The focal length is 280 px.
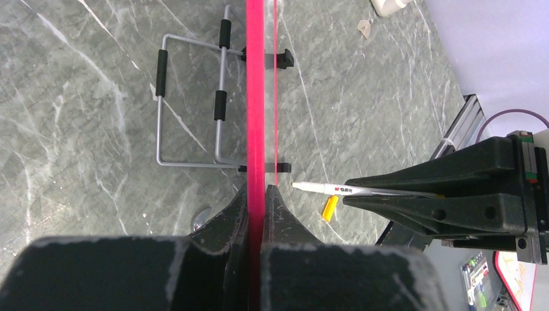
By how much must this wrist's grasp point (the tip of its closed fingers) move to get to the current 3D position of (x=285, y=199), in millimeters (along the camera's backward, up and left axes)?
(-259, -45, -23)

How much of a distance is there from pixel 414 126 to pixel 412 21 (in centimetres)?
22.2

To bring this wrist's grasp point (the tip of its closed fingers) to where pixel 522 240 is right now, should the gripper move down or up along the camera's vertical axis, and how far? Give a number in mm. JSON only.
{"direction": "down", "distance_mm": 32}

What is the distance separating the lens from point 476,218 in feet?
0.56

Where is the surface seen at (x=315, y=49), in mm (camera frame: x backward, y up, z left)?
(-444, 171, -67)

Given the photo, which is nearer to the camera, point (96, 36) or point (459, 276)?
point (96, 36)

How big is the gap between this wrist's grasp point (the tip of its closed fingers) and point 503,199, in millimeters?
138

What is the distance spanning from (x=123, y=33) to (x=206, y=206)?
216mm

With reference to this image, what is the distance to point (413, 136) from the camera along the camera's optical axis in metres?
0.58

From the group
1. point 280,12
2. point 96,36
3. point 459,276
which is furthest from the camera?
point 459,276

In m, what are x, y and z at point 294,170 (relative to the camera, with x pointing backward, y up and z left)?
(-0.418, -0.020, -0.031)

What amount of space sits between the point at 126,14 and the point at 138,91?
0.08 metres

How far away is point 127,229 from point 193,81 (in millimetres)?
184

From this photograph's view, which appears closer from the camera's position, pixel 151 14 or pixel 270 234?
pixel 270 234

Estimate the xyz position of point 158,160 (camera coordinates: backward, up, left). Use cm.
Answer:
(-31.7, -0.4, 13.1)

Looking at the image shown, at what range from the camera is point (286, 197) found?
1.342ft

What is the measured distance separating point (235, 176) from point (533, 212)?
0.29m

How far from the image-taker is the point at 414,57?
58.9cm

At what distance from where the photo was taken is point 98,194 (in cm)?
28.6

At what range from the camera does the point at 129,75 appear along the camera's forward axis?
30.3 centimetres

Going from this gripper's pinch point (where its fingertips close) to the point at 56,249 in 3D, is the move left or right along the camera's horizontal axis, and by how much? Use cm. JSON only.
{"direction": "left", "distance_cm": 2.0}

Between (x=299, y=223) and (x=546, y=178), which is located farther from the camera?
(x=546, y=178)

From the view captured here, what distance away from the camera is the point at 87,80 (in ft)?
0.93

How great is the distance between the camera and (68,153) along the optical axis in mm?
274

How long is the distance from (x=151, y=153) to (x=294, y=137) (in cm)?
20.1

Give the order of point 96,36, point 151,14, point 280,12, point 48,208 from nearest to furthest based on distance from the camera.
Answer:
point 48,208 → point 96,36 → point 151,14 → point 280,12

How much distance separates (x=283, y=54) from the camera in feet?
1.23
